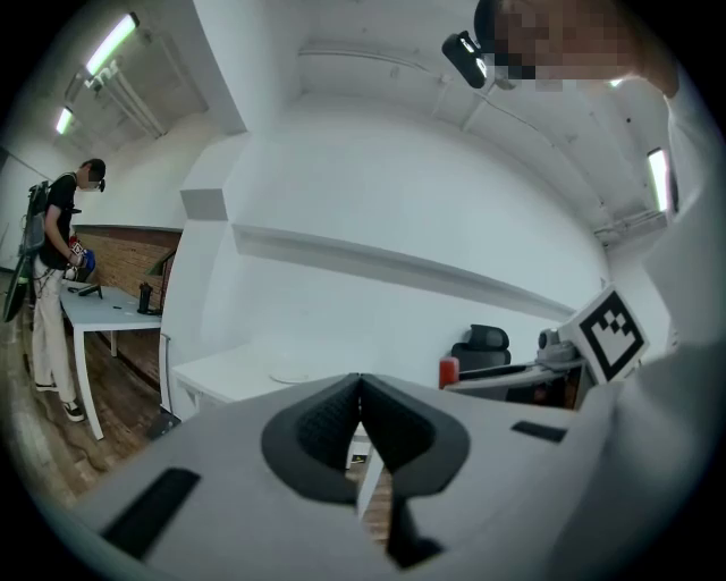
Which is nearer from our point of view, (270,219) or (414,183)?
(270,219)

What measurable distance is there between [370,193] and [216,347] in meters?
1.45

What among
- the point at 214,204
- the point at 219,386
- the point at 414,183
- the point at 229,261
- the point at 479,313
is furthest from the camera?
the point at 479,313

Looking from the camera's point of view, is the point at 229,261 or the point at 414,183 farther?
the point at 414,183

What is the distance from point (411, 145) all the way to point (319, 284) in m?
1.31

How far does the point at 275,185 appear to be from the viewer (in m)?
0.96

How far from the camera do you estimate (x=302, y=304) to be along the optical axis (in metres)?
1.04

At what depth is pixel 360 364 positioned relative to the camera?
1.03m

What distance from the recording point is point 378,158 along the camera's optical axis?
105.8cm

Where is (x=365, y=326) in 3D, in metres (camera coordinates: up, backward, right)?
(-0.230, -1.068, 0.019)

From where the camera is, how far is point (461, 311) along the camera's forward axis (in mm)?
1150

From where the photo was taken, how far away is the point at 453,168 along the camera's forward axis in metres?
1.12

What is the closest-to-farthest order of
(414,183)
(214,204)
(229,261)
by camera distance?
(214,204), (229,261), (414,183)

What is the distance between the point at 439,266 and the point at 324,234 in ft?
2.46

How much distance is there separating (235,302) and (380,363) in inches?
41.29

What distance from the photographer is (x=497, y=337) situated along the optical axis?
1.02 m

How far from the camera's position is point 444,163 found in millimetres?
1120

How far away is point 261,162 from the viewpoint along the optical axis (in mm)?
970

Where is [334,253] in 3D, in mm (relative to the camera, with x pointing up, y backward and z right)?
(241, -1105, -190)

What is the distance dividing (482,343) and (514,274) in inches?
23.54

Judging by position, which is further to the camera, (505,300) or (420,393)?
(505,300)

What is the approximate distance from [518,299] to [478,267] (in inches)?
27.70

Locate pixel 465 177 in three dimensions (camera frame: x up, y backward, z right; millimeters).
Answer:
(921, -1126, 840)
